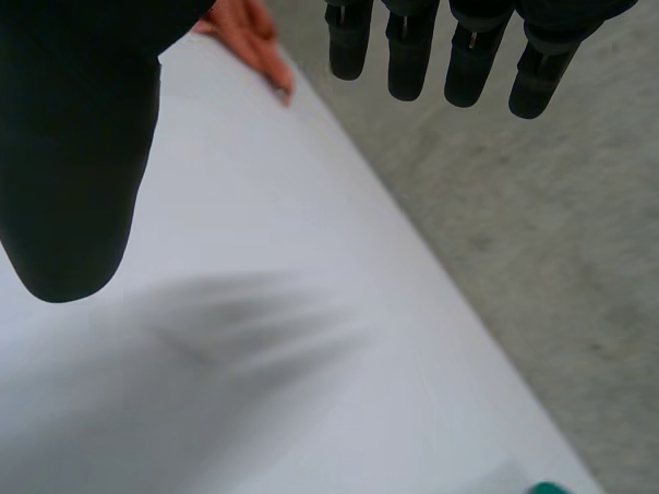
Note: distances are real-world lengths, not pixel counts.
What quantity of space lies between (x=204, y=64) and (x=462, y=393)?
0.450m

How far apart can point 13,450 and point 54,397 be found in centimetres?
2.3

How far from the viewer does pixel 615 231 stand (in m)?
0.551

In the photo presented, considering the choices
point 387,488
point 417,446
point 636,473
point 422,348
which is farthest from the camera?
point 636,473

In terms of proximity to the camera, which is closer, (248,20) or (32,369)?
(32,369)

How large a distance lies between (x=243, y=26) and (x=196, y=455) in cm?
53.6

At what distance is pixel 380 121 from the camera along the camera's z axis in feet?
2.387

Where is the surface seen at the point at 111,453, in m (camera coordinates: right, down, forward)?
(-0.088, 0.083, 0.171)

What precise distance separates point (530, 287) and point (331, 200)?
32.1 cm

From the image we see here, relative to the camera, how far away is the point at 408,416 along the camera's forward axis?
0.336 metres

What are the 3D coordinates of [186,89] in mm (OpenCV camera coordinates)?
(-138, -151, 413)

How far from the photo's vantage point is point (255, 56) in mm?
573

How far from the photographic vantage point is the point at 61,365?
17.8 centimetres

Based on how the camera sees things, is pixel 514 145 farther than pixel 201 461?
Yes

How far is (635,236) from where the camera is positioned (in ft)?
1.772

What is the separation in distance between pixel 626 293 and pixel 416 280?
0.272 m

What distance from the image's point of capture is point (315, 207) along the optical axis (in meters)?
0.458

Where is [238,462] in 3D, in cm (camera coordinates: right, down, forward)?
(-4.4, 10.5, 20.7)

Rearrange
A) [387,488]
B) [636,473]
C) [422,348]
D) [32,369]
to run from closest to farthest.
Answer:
[32,369] → [387,488] → [422,348] → [636,473]

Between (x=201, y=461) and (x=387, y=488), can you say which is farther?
(x=387, y=488)

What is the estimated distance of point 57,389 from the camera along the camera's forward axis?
6.74 inches

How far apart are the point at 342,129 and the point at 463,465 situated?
0.573 m

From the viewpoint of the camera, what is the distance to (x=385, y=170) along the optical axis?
0.724m
